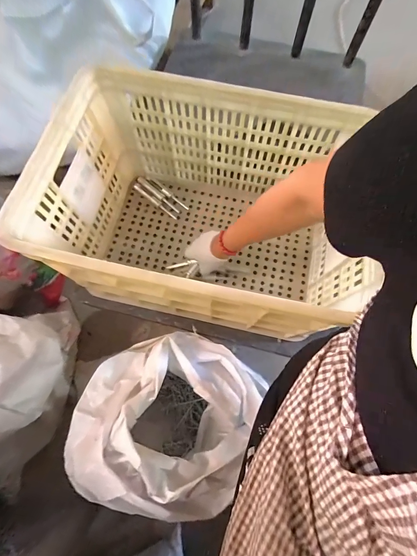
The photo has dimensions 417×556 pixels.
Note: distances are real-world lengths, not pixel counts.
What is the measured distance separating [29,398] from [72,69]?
0.81 m

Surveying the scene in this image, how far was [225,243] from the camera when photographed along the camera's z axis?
0.52 m

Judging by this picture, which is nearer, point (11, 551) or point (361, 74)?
point (11, 551)

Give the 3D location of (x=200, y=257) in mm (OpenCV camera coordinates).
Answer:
(-16, -49, 616)

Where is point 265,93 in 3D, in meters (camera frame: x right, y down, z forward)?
(0.094, -0.306, 0.445)

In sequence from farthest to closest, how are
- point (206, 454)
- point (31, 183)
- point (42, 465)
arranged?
point (42, 465), point (206, 454), point (31, 183)

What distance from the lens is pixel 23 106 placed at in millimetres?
701

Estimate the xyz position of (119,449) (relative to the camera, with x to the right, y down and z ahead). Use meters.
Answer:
(-0.139, 0.268, 0.461)

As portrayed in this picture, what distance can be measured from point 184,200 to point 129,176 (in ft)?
0.52

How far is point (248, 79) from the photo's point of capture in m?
0.94

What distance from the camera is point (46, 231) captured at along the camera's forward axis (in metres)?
0.46

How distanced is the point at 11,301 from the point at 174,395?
0.48m

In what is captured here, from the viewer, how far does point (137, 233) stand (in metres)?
0.68

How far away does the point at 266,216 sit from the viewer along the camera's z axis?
41.1cm

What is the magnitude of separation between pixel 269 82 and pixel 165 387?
3.362ft

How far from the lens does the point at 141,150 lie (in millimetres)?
640

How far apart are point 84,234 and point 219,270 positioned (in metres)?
0.29

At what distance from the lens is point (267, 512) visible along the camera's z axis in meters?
0.31

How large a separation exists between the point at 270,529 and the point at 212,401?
25.6cm

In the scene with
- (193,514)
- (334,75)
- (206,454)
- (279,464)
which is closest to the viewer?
(279,464)

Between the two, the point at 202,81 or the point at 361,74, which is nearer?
the point at 202,81

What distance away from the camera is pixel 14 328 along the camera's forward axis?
21.82 inches

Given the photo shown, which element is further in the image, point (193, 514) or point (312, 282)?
point (312, 282)
